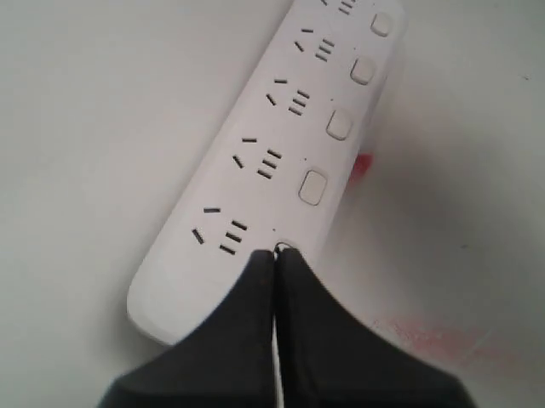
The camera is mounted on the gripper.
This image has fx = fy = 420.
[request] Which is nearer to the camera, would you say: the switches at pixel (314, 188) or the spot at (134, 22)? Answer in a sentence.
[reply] Of the switches at pixel (314, 188) and the spot at (134, 22), nearest the camera position is the switches at pixel (314, 188).
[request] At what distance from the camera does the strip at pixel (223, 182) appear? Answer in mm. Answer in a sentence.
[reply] The estimated depth of the strip at pixel (223, 182) from the camera is 215 mm.
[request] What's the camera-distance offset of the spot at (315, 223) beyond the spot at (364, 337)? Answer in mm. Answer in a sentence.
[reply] Compared with the spot at (364, 337), the spot at (315, 223) is farther from the lens by 147 mm.
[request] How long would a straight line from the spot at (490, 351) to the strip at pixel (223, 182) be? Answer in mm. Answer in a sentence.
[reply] Between the spot at (490, 351) and the strip at pixel (223, 182), the distance is 183 mm.
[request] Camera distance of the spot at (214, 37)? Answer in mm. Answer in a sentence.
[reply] The range from the camera to the spot at (214, 37) is 292 mm.
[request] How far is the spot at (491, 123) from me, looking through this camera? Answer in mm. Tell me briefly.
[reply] The spot at (491, 123) sits 323 mm from the camera.
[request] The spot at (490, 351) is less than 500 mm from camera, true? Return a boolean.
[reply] True
